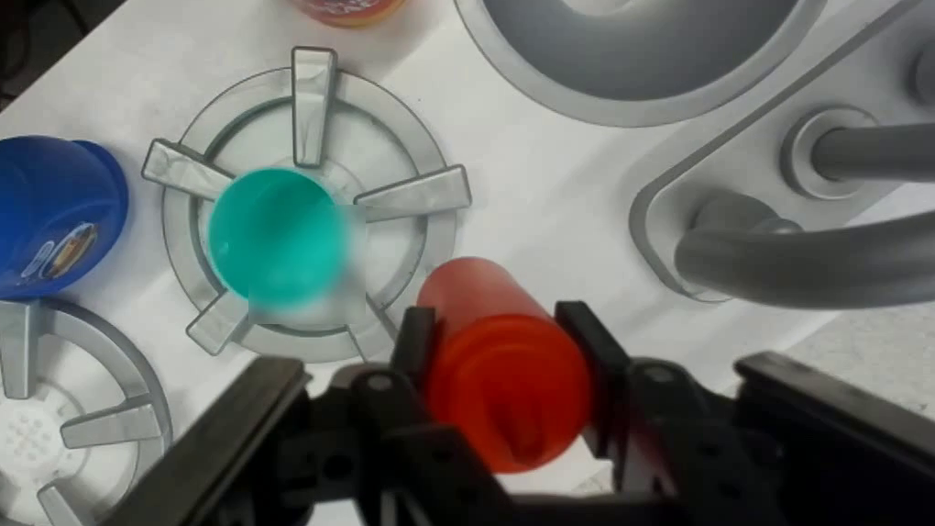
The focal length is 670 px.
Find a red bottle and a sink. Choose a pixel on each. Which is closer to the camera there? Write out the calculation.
Red bottle: pixel (513, 397), depth ≈ 14.0 cm
Sink: pixel (692, 49), depth ≈ 29.9 cm
Compare the depths: 14.0 < 29.9
Answer: red bottle
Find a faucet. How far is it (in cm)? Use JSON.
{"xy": [830, 271], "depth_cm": 15.4}
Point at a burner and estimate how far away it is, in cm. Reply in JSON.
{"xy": [416, 194], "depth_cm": 27.4}
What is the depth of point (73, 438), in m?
0.30
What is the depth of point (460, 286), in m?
0.18
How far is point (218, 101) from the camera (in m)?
0.29
